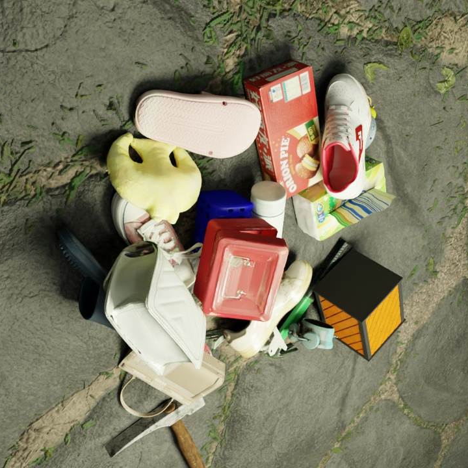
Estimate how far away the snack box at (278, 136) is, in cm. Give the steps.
Edge pixels: (274, 65), (291, 196)
True size across the view ≈ 24.4 cm
Size in the image = √((291 − 274)² + (196 − 65)²) = 132 px
Focal length ≈ 600 px
Distance from the camera = focal length × true size ÷ size in the image = 600 × 24.4 ÷ 132 = 110.9 cm
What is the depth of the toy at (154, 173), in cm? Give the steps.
Edge pixels: (106, 161), (200, 192)
True size across the view ≈ 15.9 cm
Size in the image = √((200 − 106)² + (192 − 161)²) = 99 px
Distance from the camera = focal length × true size ÷ size in the image = 600 × 15.9 ÷ 99 = 96.4 cm
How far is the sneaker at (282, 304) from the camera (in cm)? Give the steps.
Edge pixels: (312, 268), (235, 350)
True size across the view ≈ 23.7 cm
Size in the image = √((312 − 235)² + (350 − 268)²) = 112 px
Distance from the camera = focal length × true size ÷ size in the image = 600 × 23.7 ÷ 112 = 127.0 cm
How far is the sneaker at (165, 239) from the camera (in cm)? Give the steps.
Edge pixels: (111, 205), (197, 268)
True size across the view ≈ 18.5 cm
Size in the image = √((197 − 111)² + (268 − 205)²) = 107 px
Distance from the camera = focal length × true size ÷ size in the image = 600 × 18.5 ÷ 107 = 103.7 cm
